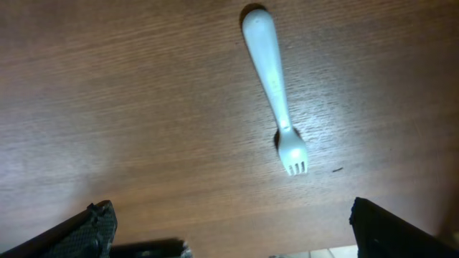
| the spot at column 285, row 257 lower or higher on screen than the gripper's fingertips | lower |
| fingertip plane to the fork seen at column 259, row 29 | 10.2 centimetres |
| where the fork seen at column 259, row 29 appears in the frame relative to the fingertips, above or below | above |
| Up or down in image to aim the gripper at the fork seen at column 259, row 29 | up |
